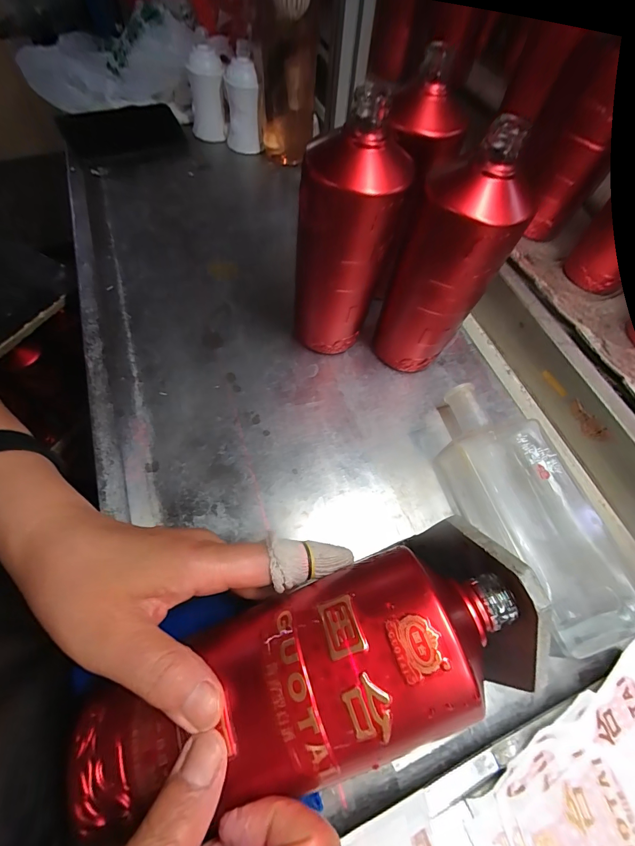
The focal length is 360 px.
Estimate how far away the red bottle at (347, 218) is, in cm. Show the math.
Edge pixels: (385, 90), (298, 342)
Physical size ≈ 24.1 cm
Size in the image = √((385 - 298)² + (342 - 90)²) = 267 px
Depth = focal length · physical size / size in the image = 360 · 24.1 / 267 = 32.5 cm
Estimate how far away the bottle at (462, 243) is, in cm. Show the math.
Edge pixels: (519, 117), (393, 368)
Physical size ≈ 25.4 cm
Size in the image = √((519 - 393)² + (368 - 117)²) = 281 px
Depth = focal length · physical size / size in the image = 360 · 25.4 / 281 = 32.5 cm
